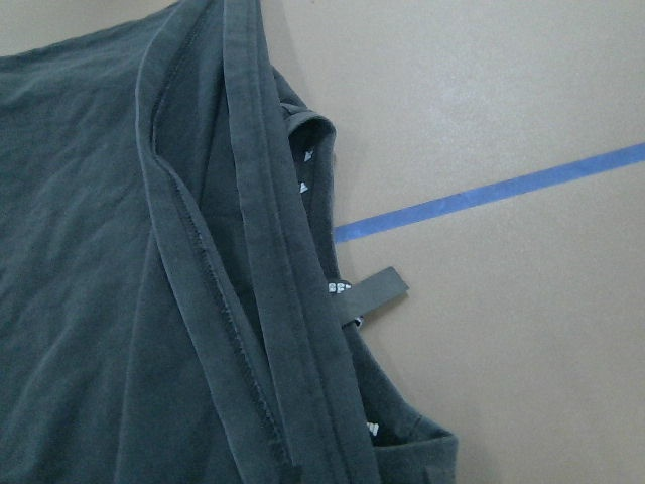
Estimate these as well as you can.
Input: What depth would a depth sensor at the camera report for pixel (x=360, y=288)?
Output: 226 mm.
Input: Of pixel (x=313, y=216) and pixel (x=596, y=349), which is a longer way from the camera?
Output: Pixel (x=313, y=216).
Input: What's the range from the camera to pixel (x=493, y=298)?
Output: 222 mm.
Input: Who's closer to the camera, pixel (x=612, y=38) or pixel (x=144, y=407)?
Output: Pixel (x=144, y=407).
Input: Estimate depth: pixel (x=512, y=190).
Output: 244 mm.
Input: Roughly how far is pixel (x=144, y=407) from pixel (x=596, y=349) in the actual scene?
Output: 209 mm.
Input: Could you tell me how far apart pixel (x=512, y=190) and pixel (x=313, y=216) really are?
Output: 105 mm.
